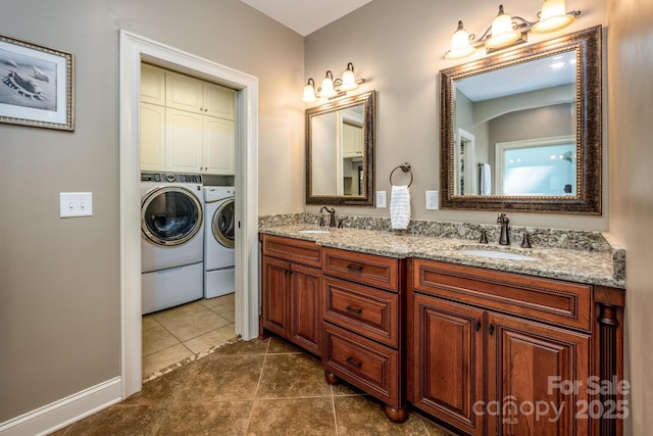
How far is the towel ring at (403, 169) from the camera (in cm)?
197.9
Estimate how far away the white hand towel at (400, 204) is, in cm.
189.7
